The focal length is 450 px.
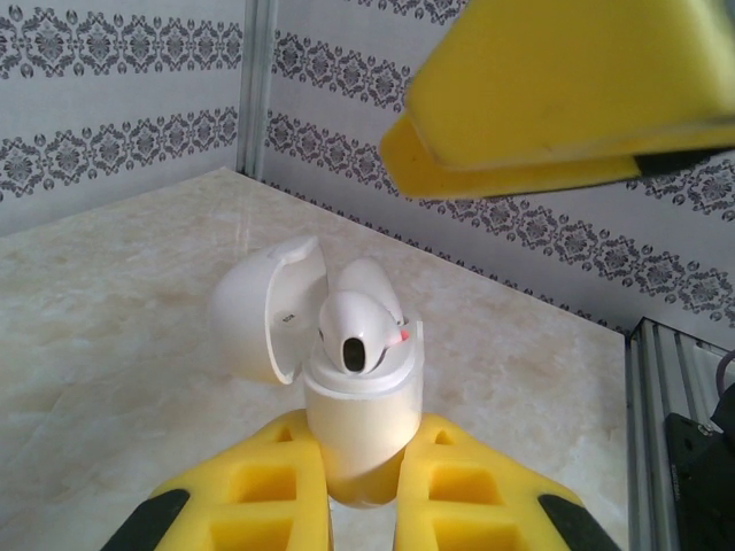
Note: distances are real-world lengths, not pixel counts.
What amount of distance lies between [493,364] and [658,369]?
235 mm

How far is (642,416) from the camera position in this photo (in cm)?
49.1

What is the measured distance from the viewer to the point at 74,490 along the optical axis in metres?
0.305

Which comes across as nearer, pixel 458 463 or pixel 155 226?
pixel 458 463

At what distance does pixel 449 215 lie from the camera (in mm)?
744

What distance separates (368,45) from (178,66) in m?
0.286

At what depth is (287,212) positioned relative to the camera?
72.2 centimetres

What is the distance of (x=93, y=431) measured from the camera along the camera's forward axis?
0.344 metres

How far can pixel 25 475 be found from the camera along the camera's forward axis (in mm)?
307

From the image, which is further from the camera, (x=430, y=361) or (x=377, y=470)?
(x=430, y=361)

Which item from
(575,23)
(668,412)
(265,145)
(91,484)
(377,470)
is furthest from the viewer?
(265,145)

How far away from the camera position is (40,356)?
15.45 inches

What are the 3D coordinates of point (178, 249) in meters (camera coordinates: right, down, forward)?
(-0.230, -0.038, 0.573)

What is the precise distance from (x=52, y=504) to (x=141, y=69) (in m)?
0.551

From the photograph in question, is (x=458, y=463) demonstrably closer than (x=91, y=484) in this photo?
Yes

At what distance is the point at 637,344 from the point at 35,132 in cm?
82.2

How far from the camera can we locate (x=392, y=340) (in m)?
0.076

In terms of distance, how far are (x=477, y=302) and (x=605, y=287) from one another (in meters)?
0.222

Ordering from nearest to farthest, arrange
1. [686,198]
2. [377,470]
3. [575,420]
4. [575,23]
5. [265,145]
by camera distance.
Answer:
[575,23] < [377,470] < [575,420] < [686,198] < [265,145]

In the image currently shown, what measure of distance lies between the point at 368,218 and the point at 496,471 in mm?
762

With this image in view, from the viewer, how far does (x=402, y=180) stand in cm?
10.4

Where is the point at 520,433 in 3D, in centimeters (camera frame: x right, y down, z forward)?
(15.4, 14.8, 43.1)

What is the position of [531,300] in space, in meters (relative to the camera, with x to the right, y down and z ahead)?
(0.246, 0.030, 0.647)
